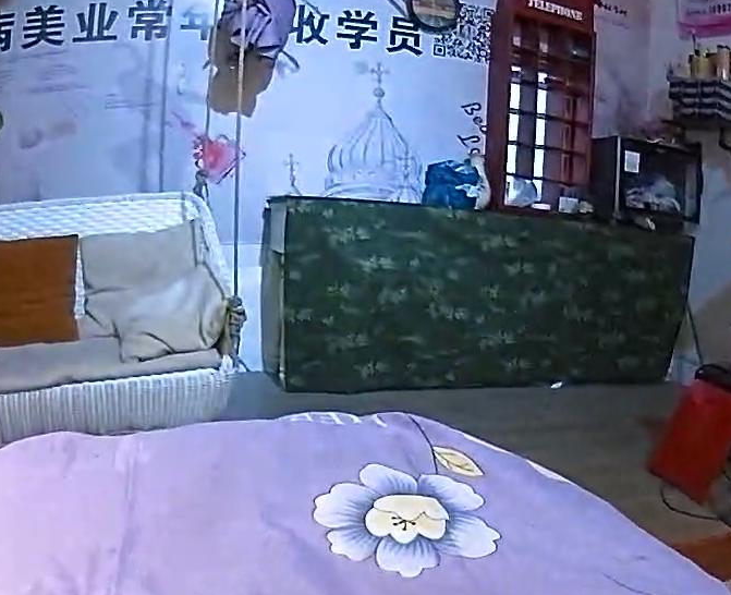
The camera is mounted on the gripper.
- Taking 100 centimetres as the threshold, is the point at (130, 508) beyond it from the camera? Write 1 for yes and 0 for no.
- 0
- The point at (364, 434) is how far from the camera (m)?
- Roughly 0.646 metres.
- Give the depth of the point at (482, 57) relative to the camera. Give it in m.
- The point at (482, 57) sits about 3.010 metres away.
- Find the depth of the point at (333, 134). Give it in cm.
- Maybe 286.2 centimetres.
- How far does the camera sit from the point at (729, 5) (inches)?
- 107.1 inches.
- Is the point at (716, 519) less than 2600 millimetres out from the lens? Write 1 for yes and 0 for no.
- 1
